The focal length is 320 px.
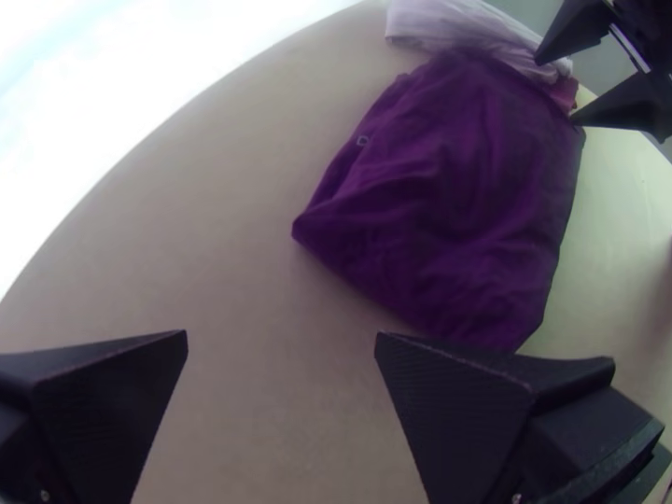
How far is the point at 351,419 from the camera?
18.5 cm

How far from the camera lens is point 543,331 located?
0.210 m

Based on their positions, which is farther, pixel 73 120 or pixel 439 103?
pixel 73 120

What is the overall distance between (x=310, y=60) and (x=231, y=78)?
107 mm

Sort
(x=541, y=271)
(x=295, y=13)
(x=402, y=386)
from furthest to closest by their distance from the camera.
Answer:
1. (x=295, y=13)
2. (x=541, y=271)
3. (x=402, y=386)

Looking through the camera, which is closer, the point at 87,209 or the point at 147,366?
the point at 147,366

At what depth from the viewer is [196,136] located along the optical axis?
0.307m

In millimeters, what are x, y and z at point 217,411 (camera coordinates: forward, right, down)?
(185, -75, 106)

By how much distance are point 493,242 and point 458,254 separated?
1.15 inches

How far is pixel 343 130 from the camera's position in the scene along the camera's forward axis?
0.305 metres

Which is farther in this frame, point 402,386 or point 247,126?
point 247,126

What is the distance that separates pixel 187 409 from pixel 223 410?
0.027 m

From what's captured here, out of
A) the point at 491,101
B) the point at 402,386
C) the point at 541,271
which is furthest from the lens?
the point at 491,101

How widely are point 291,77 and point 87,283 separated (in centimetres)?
32.7

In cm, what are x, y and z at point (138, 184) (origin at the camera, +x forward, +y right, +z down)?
(27.7, -19.7, -7.1)

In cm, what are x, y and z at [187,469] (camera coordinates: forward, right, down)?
(16.2, -9.3, 14.8)

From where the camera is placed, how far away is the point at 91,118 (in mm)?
347

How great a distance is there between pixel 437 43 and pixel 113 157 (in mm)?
451

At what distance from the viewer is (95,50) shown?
30.7cm

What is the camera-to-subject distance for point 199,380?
19.4 centimetres

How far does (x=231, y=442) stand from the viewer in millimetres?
175

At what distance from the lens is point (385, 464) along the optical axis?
17.1 cm

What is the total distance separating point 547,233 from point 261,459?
251 millimetres
